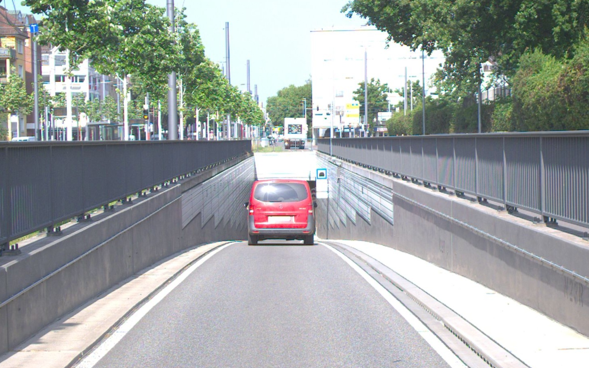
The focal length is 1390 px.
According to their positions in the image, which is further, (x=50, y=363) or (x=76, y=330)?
(x=76, y=330)

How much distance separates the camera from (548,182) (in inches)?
605

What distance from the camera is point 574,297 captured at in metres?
13.0

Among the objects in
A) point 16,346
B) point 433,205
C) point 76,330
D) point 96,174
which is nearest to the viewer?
point 16,346

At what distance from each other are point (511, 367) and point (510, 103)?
5369cm

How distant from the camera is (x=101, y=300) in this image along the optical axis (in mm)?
15815

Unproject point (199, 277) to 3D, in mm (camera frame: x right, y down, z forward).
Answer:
(-1416, 1384, 20735)

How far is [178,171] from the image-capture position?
30688mm

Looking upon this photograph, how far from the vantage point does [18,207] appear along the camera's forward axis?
12603 millimetres

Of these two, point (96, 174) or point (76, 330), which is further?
point (96, 174)

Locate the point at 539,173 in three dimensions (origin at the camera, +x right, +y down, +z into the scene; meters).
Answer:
(2.82, -0.12, 16.00)

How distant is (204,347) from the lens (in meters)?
11.9

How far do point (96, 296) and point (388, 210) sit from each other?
22.6 metres

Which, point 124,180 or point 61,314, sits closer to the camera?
point 61,314

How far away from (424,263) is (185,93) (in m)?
29.4

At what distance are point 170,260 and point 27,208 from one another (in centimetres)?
1182

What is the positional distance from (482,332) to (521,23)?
50.7m

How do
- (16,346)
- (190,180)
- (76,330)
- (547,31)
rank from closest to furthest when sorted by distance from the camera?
(16,346) < (76,330) < (190,180) < (547,31)

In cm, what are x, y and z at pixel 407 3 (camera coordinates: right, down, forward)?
(597, -954, 7379)

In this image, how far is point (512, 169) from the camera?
17.9 meters

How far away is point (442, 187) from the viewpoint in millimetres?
26054

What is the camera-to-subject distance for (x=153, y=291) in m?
17.4

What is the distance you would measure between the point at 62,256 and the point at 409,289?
596 cm
